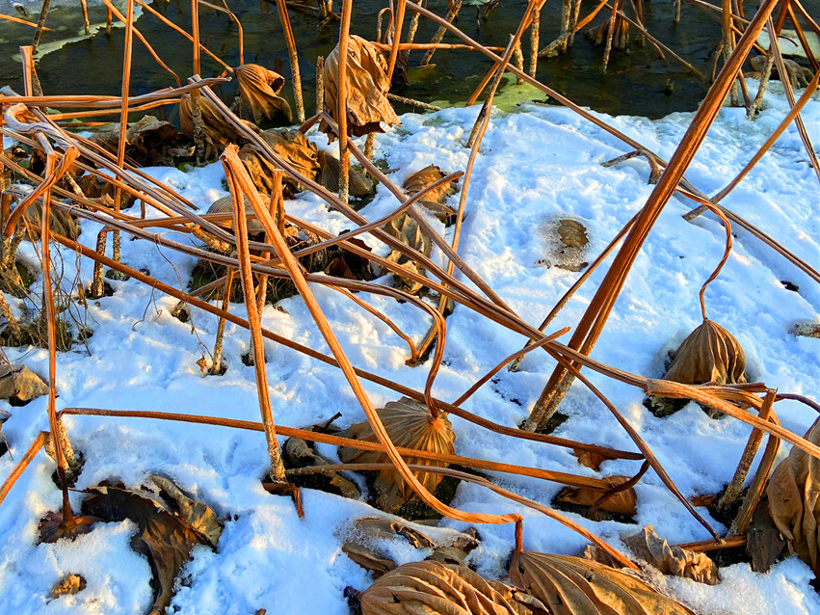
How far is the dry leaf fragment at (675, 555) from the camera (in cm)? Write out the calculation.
Edge pixels: (622, 534), (717, 582)
Actual size ≈ 13.2 cm
Size in pixels = √((717 - 622)² + (582 - 534)²) = 106 px
Focal length ≈ 810 px
Distance from the camera = focal length × actual size / size in pixels = 810 × 13.2 / 106 = 100.9 cm
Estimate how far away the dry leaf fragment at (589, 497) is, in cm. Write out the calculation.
Edge pixels: (550, 501), (635, 505)
Actual size ≈ 11.5 cm
Size in pixels = √((635 - 550)² + (505 - 501)²) = 85 px
Distance from the camera = focal length × actual size / size in pixels = 810 × 11.5 / 85 = 109.6 cm
